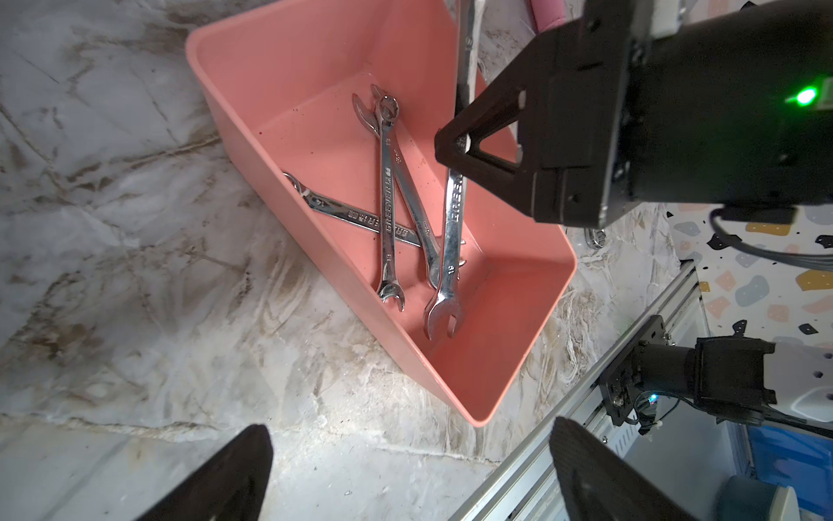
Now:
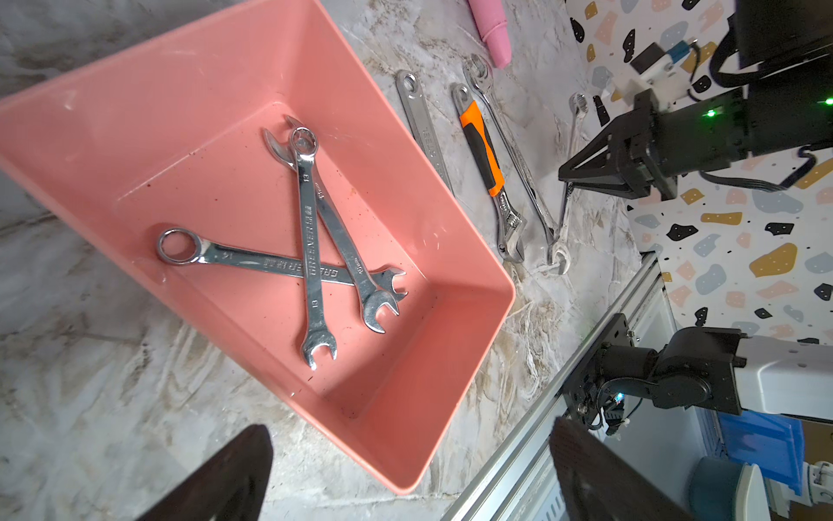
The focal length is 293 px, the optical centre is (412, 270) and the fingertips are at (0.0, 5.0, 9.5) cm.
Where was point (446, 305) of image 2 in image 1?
[500, 278]
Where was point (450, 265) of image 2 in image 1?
[508, 239]
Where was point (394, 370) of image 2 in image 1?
[450, 331]
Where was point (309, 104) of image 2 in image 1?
[394, 76]
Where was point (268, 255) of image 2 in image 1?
[352, 208]
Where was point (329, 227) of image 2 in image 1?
[403, 191]
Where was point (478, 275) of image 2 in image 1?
[538, 248]
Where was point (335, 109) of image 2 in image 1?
[415, 82]
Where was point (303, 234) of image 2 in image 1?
[382, 193]
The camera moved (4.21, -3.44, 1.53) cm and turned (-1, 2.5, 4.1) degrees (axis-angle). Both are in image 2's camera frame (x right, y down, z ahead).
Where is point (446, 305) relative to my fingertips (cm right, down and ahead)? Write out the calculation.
Same point in image 1: (500, 278)
Lens distortion: small
Corrected for the turn = (500, 278) rotated by (1, -2.5, -4.1) degrees = (486, 267)
Disparity in x = 486 - 446 = 40 px
Pixels from centre = 486 - 412 = 74 px
Depth = (focal length * move right - pixels from centre * move ahead) / disparity = (293 * 4.21 - 74 * 1.53) / 40 = (1233.53 - 113.22) / 40 = 1120.31 / 40 = 28.0 cm
Right of the camera: about 3.2 cm
Down from the camera: about 3.1 cm
Offset = (right, down, depth) - fingertips = (3.2, 3.1, 28.0) - (0.0, 5.0, 9.5) = (3.2, -1.9, 18.5) cm
If I closed now, would that point be between the fingertips? no
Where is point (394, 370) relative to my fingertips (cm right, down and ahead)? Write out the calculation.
Same point in image 1: (450, 331)
Lens distortion: small
Corrected for the turn = (450, 331) rotated by (1, -2.5, -4.1) degrees = (441, 323)
Disparity in x = 441 - 394 = 47 px
Pixels from centre = 441 - 412 = 29 px
Depth = (focal length * move right - pixels from centre * move ahead) / disparity = (293 * 4.21 - 29 * 1.53) / 47 = (1233.53 - 44.37) / 47 = 1189.16 / 47 = 25.3 cm
Right of the camera: about -1.6 cm
Down from the camera: about 8.0 cm
Offset = (right, down, depth) - fingertips = (-1.6, 8.0, 25.3) - (0.0, 5.0, 9.5) = (-1.6, 3.0, 15.8) cm
If I closed now, would that point be between the fingertips? no
